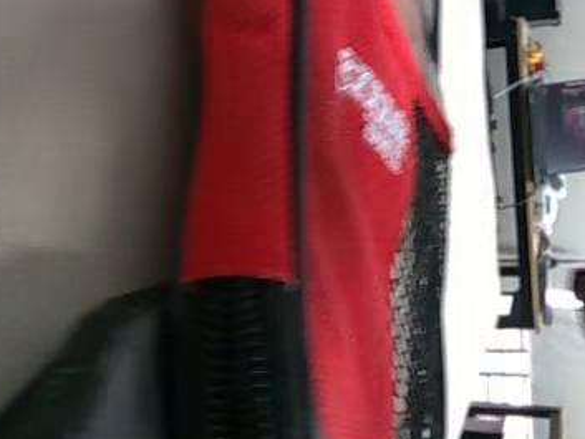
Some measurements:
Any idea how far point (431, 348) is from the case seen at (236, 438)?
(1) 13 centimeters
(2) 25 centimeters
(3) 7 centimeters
1
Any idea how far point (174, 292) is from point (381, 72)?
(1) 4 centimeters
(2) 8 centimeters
2
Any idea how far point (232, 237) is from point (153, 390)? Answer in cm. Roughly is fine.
2 centimeters.
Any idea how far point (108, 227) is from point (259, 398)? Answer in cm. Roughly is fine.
3 centimeters.
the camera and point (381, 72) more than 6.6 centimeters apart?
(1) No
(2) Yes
2
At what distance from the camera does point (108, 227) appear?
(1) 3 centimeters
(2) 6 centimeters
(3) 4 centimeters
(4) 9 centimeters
4
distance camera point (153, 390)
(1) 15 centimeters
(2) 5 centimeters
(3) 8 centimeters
3
